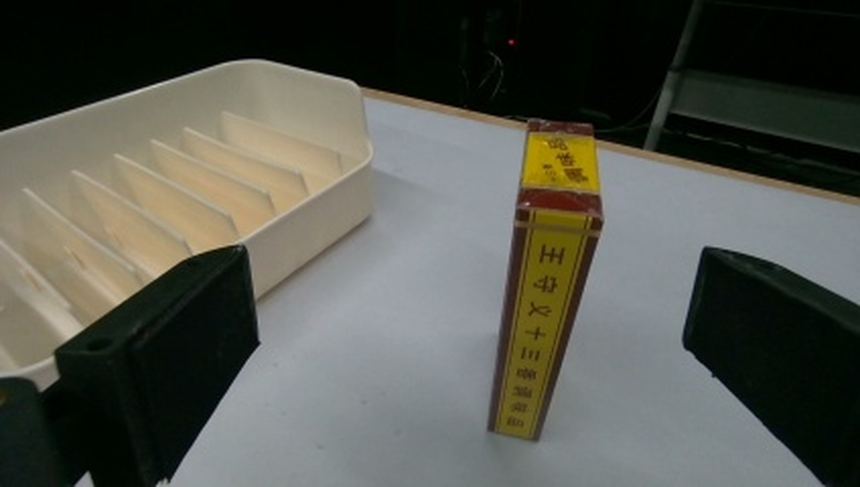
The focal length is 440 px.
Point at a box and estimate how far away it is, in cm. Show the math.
Location: (560, 210)
Edges: (509, 275), (583, 285)
Size in pixels = sqrt((583 - 509)**2 + (285 - 275)**2) = 75 px
Real size ~ 2.2 cm
Distance = focal length * real size / size in pixels = 440 * 2.2 / 75 = 12.9 cm
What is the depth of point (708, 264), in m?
0.086
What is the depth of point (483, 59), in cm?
184.8
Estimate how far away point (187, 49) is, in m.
1.093
